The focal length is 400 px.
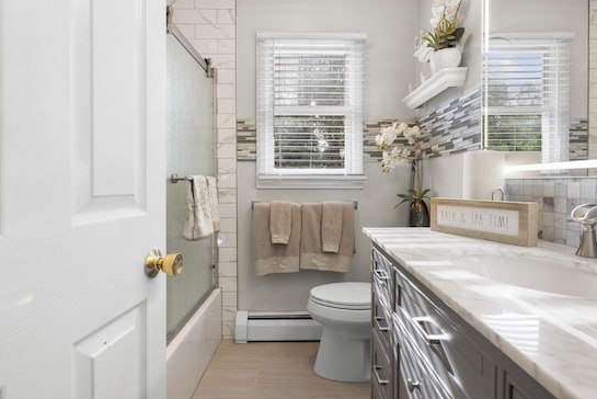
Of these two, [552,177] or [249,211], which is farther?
[249,211]

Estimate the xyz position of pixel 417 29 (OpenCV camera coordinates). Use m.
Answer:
(0.79, -1.13, 2.59)

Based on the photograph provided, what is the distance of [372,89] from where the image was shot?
2642 mm

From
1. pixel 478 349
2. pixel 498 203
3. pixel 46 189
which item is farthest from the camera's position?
pixel 498 203

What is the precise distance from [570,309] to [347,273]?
6.92ft

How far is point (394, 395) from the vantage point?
47.6 inches

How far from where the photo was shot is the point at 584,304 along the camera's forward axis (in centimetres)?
63

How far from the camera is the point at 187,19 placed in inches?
103

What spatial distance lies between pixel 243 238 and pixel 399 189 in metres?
1.10

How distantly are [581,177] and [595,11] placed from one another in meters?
0.46

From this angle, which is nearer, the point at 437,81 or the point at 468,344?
the point at 468,344

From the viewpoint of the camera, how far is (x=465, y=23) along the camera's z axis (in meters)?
1.82

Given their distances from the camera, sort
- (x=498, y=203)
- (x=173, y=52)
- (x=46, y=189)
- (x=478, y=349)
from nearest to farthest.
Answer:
(x=46, y=189), (x=478, y=349), (x=498, y=203), (x=173, y=52)

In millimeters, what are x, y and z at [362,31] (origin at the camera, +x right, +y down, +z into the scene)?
(425, -1123, 2616)

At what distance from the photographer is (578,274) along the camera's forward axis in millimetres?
951

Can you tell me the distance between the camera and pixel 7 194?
46 centimetres

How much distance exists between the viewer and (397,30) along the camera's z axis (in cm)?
262

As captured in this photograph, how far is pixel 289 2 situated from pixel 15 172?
8.19ft

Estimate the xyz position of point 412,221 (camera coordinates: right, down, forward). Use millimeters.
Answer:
(682, 134, 2359)

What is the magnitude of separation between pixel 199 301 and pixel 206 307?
50mm

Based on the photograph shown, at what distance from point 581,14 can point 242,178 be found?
1.97 metres

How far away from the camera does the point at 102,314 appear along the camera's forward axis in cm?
66

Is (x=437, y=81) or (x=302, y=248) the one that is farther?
(x=302, y=248)
